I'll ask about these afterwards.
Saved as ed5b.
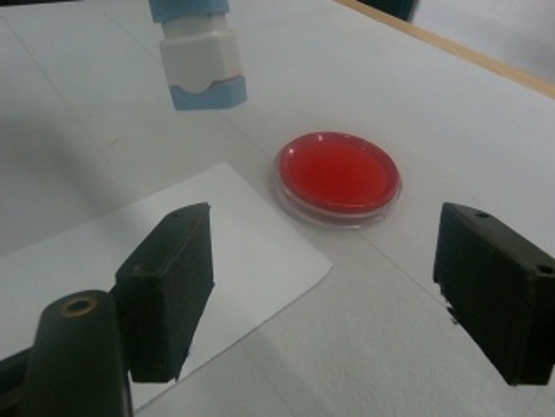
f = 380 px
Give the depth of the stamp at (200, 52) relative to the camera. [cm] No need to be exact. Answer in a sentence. The stamp at (200, 52) sits about 12 centimetres away.
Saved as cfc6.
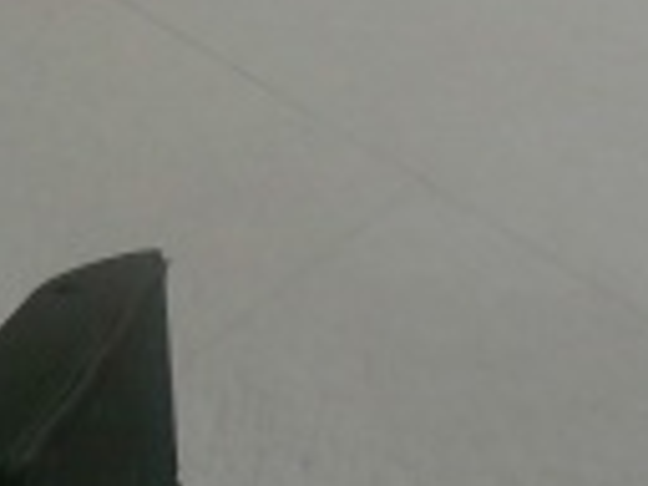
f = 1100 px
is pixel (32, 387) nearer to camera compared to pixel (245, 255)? yes
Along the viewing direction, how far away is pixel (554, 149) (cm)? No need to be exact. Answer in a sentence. It's about 21 centimetres away.
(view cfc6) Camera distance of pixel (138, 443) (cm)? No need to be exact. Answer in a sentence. The depth is 9 centimetres.
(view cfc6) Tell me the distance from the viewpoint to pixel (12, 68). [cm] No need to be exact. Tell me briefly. Estimated at 22 centimetres.
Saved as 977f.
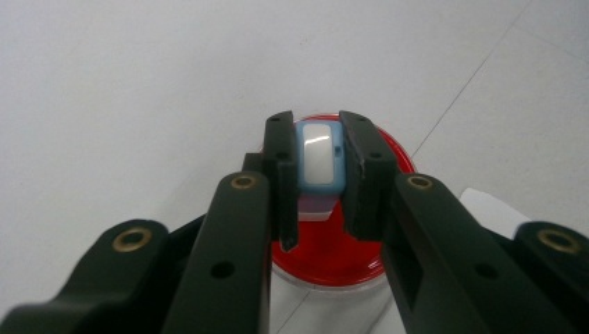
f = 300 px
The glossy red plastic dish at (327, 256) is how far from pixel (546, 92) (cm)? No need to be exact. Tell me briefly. About 14 centimetres.
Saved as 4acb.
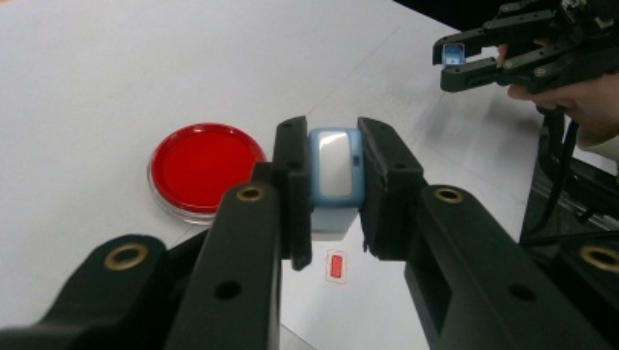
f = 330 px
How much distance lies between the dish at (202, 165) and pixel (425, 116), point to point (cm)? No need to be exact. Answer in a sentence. It comes to 22 centimetres.
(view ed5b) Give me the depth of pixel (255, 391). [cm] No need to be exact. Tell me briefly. 15 centimetres from the camera.
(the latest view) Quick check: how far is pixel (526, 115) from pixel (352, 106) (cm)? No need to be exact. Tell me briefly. About 20 centimetres apart.
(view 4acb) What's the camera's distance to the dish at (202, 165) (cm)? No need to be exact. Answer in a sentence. I'd say 23 centimetres.
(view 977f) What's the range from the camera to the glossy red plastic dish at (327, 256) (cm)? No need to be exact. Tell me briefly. Somewhere near 12 centimetres.
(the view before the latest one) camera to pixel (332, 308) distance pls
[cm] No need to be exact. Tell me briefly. 13 centimetres, roughly.
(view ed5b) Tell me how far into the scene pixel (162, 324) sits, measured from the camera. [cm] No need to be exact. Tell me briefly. Roughly 7 centimetres from the viewpoint.
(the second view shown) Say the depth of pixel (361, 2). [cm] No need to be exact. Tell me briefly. Depth: 24 centimetres.
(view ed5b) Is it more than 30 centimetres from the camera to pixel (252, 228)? no
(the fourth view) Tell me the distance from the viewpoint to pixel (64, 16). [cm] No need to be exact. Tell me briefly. Around 31 centimetres.
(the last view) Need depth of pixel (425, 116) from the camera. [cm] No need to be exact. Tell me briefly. About 33 centimetres.
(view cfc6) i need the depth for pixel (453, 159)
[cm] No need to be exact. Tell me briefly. Close to 20 centimetres.
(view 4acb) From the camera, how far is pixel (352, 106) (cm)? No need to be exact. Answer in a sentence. It's about 32 centimetres away.
